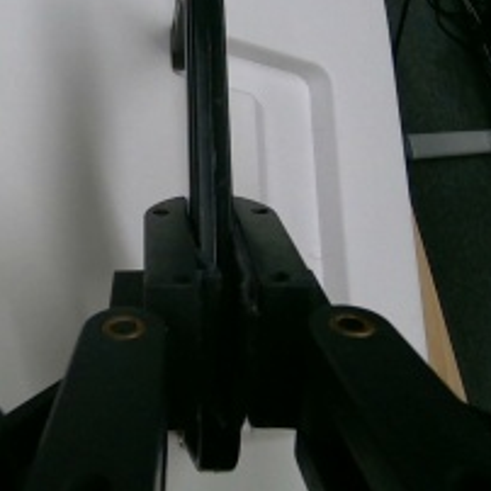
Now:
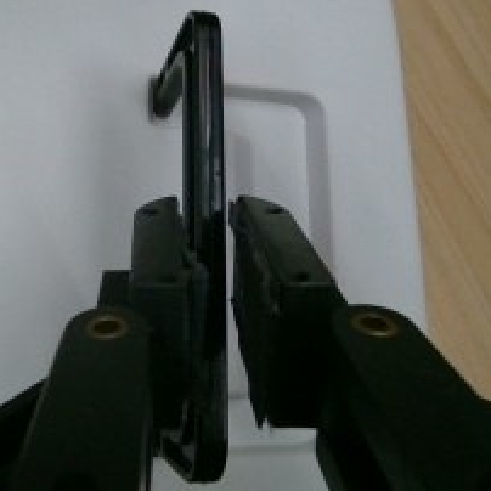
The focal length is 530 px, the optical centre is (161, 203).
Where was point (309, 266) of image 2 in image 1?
on the gripper
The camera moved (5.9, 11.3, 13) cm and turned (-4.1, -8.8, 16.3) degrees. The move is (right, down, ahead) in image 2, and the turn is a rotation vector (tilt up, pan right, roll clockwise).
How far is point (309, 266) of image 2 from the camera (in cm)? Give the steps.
Match in image 1: it moves with the camera, so can't triangulate
Depth by eye ~ 7.8 cm
